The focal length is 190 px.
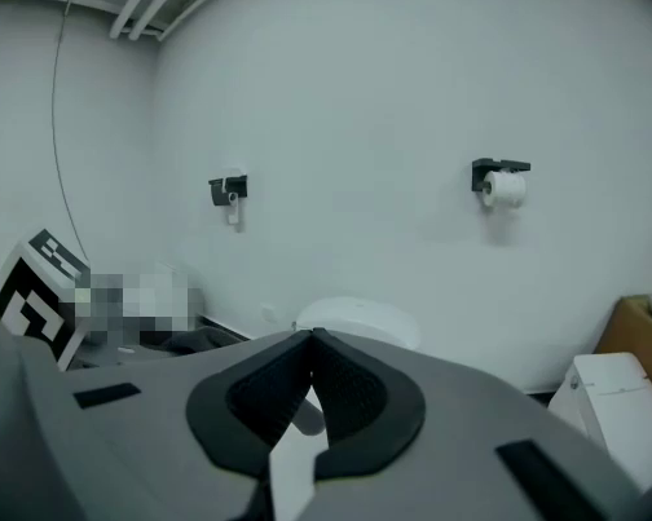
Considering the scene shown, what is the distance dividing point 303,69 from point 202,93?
696mm

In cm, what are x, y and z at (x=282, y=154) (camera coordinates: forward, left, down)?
(73.3, 18.1, -44.5)

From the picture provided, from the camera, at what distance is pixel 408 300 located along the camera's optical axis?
0.744m

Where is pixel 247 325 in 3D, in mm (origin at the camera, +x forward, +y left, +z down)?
(1173, 489, 420)

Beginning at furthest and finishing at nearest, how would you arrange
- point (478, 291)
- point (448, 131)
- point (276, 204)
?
1. point (276, 204)
2. point (478, 291)
3. point (448, 131)

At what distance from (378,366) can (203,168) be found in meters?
1.248

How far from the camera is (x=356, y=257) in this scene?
0.767 m

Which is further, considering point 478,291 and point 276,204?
point 276,204

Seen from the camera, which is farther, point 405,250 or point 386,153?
point 405,250

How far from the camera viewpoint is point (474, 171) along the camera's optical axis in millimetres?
507

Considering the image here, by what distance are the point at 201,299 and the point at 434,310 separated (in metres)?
1.485

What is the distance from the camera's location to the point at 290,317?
100.2 cm

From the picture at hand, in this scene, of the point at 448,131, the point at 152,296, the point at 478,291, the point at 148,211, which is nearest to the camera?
the point at 448,131

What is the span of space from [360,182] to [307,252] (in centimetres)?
36.7

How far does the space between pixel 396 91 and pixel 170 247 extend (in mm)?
1786

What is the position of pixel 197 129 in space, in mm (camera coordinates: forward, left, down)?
(858, 762, -757)

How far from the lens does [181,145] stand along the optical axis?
0.942 metres

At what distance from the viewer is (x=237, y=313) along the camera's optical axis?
1.177 meters

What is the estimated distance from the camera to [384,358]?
0.264 feet

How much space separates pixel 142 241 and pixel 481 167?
6.794ft

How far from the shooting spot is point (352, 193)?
68.9 centimetres

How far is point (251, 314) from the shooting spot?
112.4 cm

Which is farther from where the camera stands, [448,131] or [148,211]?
[148,211]
